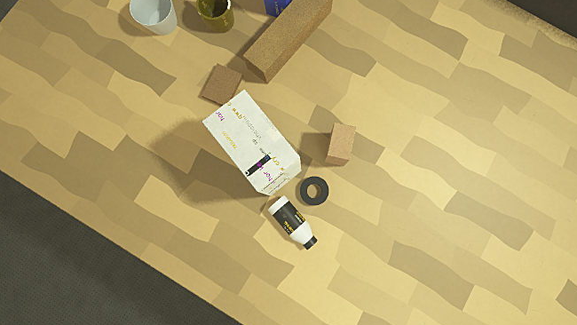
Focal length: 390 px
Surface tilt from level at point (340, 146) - 0 degrees
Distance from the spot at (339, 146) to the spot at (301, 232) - 19.5 cm
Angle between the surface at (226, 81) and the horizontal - 0 degrees
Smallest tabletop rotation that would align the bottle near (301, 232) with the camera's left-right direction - 49 degrees
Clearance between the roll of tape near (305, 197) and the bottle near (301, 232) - 2.3 cm
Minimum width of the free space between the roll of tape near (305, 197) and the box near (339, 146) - 3.7 cm
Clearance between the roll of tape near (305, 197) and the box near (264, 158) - 2.1 cm
